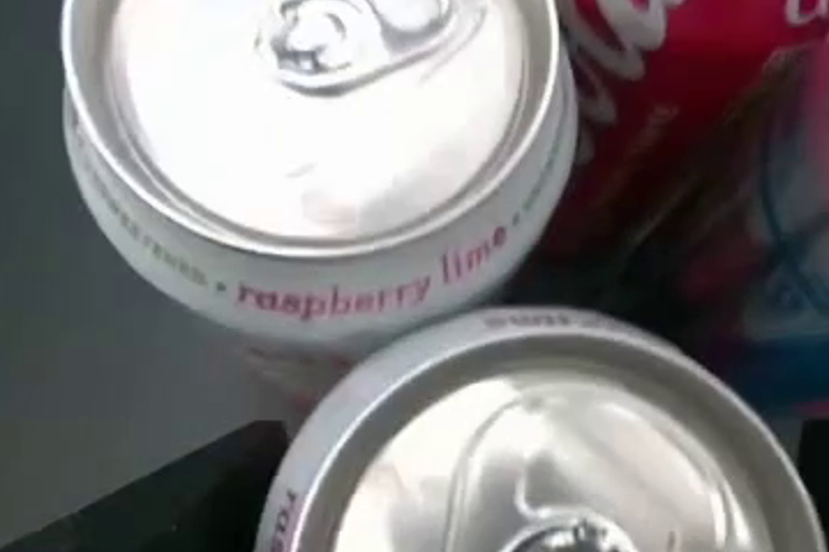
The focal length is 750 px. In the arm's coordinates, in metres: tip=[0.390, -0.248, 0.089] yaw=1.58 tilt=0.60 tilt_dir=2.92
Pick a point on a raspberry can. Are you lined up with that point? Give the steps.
Raspberry can: pixel (541, 527)
Going straight down, the gripper lands at: (541, 458)
Gap right in the picture ≈ -0.009 m
Gap up in the picture ≈ -0.009 m
Picture right, in the arm's axes = (cos(yaw), sin(yaw)) = (cos(1.58), sin(1.58)) = (-0.009, 1.000)
Picture up, in the arm's axes = (-sin(yaw), cos(yaw)) = (-1.000, -0.009)
Move = gap right × picture right + gap up × picture up = -0.009 × (-0.009, 1.000) + (-0.009) × (-1.000, -0.009) = (0.009, -0.009) m
Goal = tip + move = (0.390, -0.248) + (0.009, -0.009) = (0.399, -0.257) m
Length of the move = √(0.009² + (-0.009)²) = 0.013 m
Lined up (within 0.02 m)? 0.013 < 0.02, so yes
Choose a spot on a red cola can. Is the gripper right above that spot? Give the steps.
Red cola can: pixel (654, 42)
Going straight down, the gripper lands at: (541, 458)
Gap right in the picture ≈ 0.014 m
Gap up in the picture ≈ 0.058 m
Picture right, in the arm's axes = (cos(yaw), sin(yaw)) = (cos(1.58), sin(1.58)) = (-0.009, 1.000)
Picture up, in the arm's axes = (-sin(yaw), cos(yaw)) = (-1.000, -0.009)
Move = gap right × picture right + gap up × picture up = 0.014 × (-0.009, 1.000) + 0.058 × (-1.000, -0.009) = (-0.058, 0.013) m
Goal = tip + move = (0.390, -0.248) + (-0.058, 0.013) = (0.332, -0.235) m
Length of the move = √((-0.058)² + 0.013²) = 0.059 m
Lined up (within 0.02 m)? 0.059 ≥ 0.02, so no
